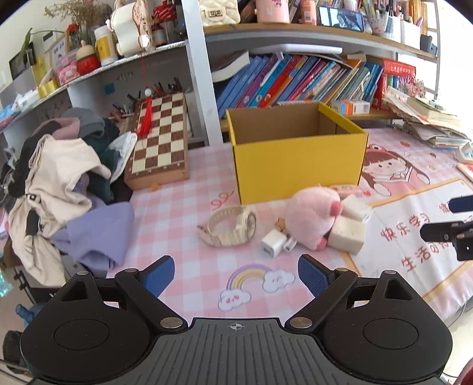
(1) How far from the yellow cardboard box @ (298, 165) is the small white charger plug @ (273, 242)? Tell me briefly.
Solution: Roughly 14.1 centimeters.
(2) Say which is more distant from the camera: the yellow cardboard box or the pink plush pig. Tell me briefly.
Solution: The yellow cardboard box, it's more distant.
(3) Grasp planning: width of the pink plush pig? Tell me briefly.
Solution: About 7.2 centimeters across.
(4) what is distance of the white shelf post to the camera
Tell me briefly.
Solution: Roughly 48.2 centimeters from the viewpoint.
